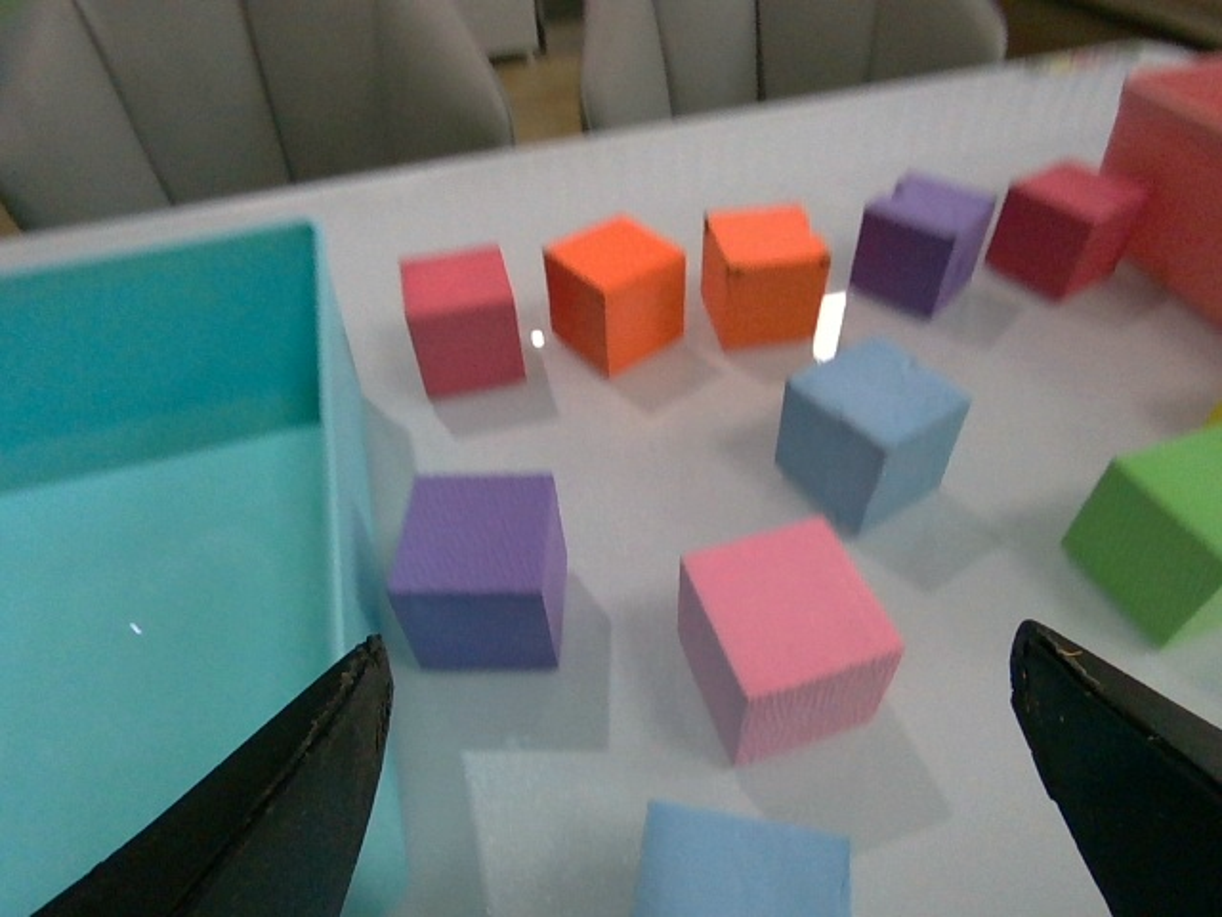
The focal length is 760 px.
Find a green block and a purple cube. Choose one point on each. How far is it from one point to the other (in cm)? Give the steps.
Green block: pixel (1142, 535), depth ≈ 31.2 cm
Purple cube: pixel (923, 234), depth ≈ 45.0 cm
Gap in the image plane ≈ 17.1 cm
Depth gap = 45.0 − 31.2 = 13.8 cm
Distance = √(gap in the image plane² + depth gap²) = √(17.1² + 13.8²) = 22.0 cm
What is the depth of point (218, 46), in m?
0.748
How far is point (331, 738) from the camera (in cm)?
8.1
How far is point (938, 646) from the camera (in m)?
0.331
